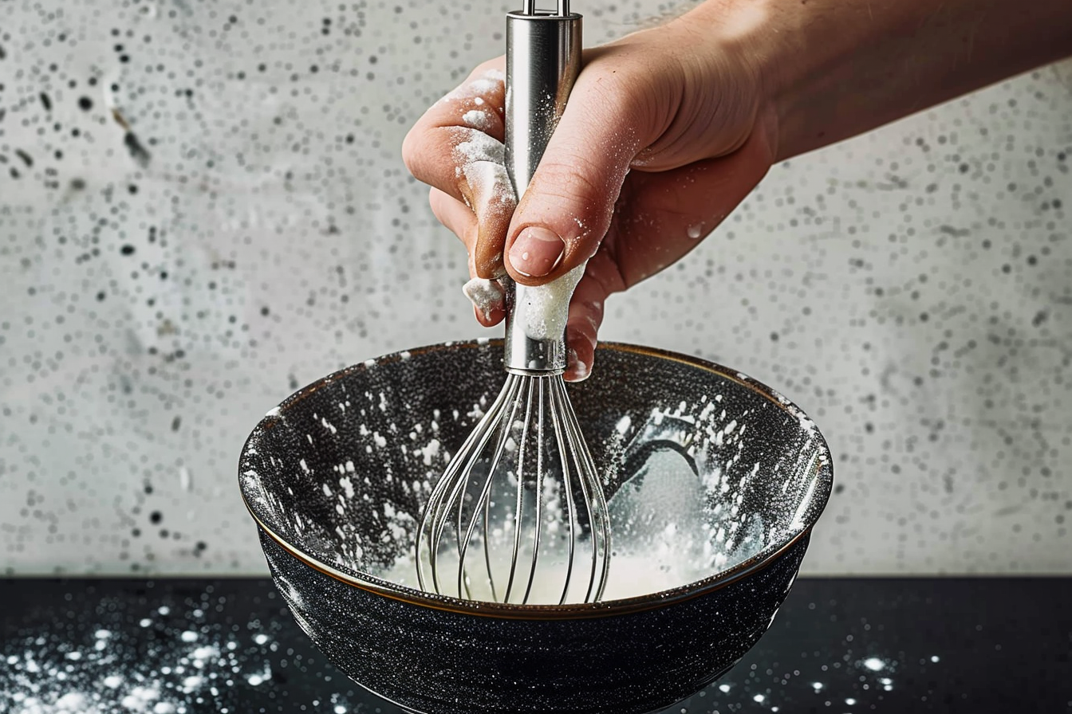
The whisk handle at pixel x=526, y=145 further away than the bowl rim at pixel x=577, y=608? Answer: Yes
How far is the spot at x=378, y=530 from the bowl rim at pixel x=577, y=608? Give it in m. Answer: 0.177 meters
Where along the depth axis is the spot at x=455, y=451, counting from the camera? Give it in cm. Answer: 64.9 centimeters
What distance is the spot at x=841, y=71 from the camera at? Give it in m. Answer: 0.687 meters
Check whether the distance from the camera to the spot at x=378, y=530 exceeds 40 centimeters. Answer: Yes
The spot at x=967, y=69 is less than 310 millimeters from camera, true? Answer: No
